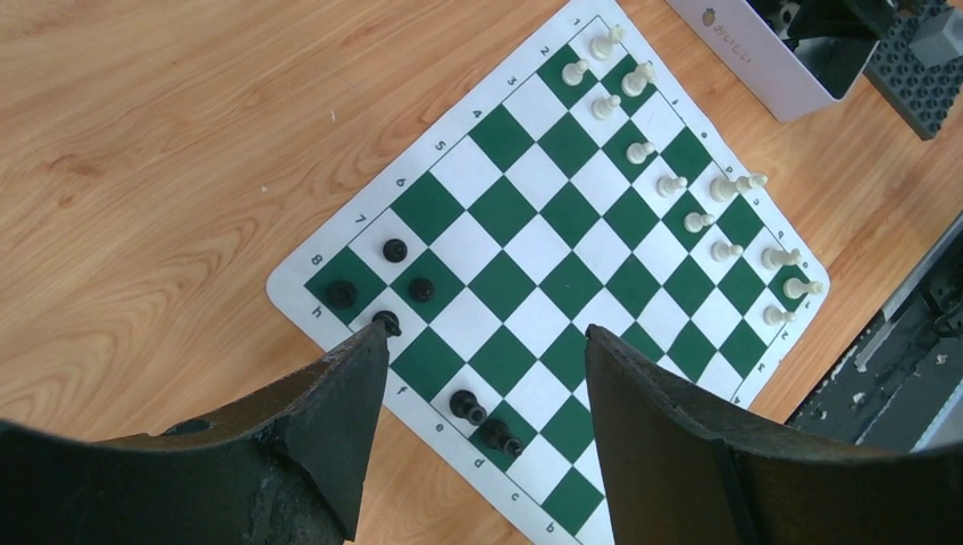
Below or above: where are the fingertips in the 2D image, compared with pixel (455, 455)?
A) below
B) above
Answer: B)
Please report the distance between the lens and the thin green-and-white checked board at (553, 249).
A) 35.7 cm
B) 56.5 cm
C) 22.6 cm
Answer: A)
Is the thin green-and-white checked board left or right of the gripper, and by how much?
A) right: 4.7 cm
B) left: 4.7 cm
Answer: A)
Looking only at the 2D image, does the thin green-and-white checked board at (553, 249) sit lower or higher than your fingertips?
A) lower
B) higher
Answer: B)
